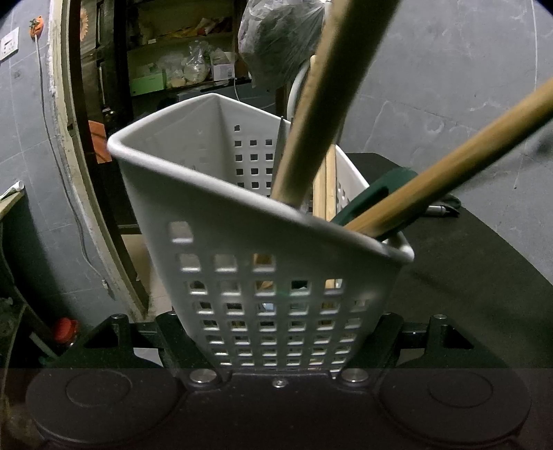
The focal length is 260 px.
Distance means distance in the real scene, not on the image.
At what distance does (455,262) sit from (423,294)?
0.272 ft

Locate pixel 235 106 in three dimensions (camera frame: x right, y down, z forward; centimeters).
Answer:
(-3.1, -9.3, 15.9)

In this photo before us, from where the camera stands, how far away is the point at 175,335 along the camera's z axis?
3.24 inches

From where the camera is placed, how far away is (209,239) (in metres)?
0.06

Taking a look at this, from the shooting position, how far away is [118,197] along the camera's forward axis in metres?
1.45

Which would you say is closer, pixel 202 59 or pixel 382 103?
pixel 382 103

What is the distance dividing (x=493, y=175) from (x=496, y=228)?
9.1 centimetres

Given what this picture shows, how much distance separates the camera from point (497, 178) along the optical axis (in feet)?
1.02

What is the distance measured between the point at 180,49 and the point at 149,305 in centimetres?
173.4

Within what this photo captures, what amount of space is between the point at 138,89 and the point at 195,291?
1.94 metres

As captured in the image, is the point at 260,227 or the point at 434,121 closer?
the point at 260,227

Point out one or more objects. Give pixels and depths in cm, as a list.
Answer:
- white perforated plastic utensil basket (277, 277): 7.1 cm

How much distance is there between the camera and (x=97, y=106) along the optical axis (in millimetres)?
1056

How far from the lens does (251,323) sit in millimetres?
84

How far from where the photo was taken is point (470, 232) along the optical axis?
1.060 ft

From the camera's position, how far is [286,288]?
74mm

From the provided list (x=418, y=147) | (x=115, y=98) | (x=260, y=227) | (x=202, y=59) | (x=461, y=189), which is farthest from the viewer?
(x=202, y=59)

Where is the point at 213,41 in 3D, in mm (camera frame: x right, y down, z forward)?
(-504, -1477, 1449)
